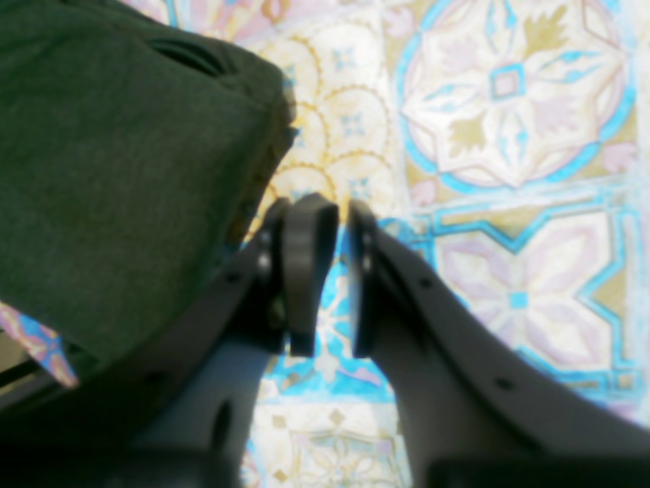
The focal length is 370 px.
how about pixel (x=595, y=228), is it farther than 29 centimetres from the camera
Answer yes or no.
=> No
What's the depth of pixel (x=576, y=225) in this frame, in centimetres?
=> 14.6 centimetres
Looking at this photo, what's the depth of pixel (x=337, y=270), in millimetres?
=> 177 millimetres
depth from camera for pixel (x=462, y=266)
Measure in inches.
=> 6.3 inches
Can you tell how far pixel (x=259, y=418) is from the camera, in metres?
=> 0.200 metres
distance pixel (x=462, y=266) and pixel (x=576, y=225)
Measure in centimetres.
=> 4.5 centimetres
